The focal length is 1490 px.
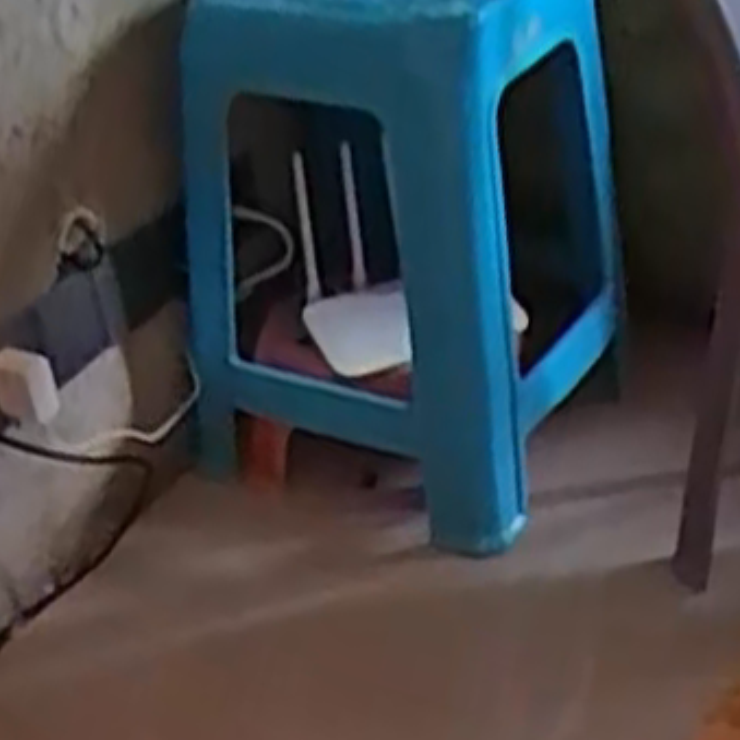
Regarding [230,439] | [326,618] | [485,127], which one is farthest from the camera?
[230,439]

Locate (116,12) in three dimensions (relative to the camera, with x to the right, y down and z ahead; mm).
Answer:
(-203, -286, 1219)

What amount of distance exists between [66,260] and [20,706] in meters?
0.406

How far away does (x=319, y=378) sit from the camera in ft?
4.477

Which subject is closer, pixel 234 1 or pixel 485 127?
pixel 485 127

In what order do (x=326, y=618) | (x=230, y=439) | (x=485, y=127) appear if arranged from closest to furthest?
(x=485, y=127)
(x=326, y=618)
(x=230, y=439)

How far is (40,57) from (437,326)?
1.286 feet

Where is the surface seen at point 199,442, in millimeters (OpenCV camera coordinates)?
(-169, 72, 1482)

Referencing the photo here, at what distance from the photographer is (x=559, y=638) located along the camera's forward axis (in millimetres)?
1254

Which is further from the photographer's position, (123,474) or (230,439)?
(230,439)

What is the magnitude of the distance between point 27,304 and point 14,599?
27.5 centimetres

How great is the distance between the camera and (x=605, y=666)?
1.246 meters

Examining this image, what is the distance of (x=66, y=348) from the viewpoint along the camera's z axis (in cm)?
128.3

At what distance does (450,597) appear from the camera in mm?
1290

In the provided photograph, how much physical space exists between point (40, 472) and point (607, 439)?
2.052ft

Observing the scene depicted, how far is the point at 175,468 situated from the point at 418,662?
30.5 cm

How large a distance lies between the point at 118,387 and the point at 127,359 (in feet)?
0.202

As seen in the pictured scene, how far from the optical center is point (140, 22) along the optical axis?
1236 millimetres

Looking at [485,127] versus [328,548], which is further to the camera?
[328,548]

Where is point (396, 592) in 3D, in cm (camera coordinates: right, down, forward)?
(2.3, 19.6, 130.7)

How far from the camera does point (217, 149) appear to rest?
1370mm

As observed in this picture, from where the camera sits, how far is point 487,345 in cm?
126.5

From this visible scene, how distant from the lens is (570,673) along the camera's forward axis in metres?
1.249
